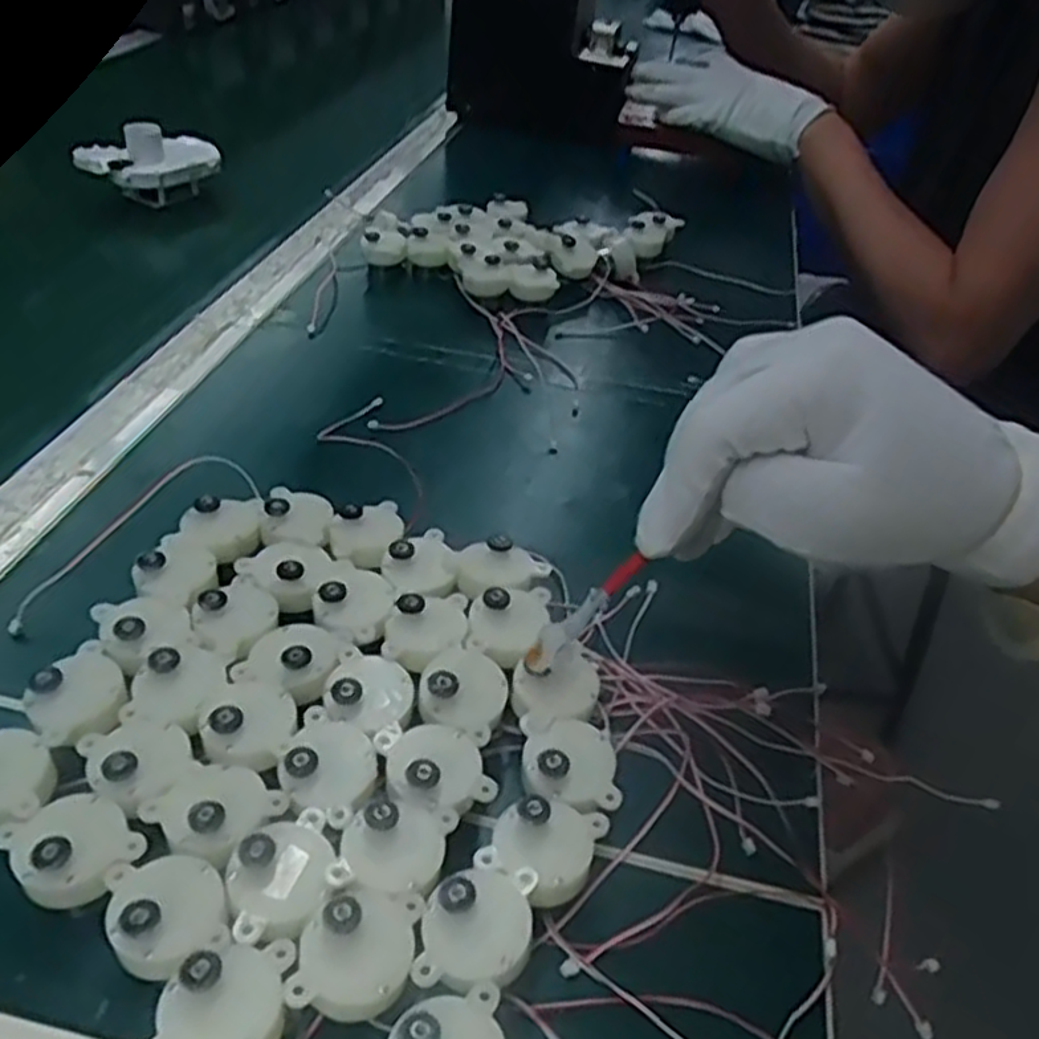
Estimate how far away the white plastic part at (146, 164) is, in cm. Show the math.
Edges: (73, 148), (199, 188)
True span ≈ 10.4 cm
Apparent span = sqrt((199 - 73)^2 + (188 - 148)^2) = 132 px
Focal length ≈ 910 px
Distance = focal length * true span / apparent span = 910 * 10.4 / 132 = 71.7 cm
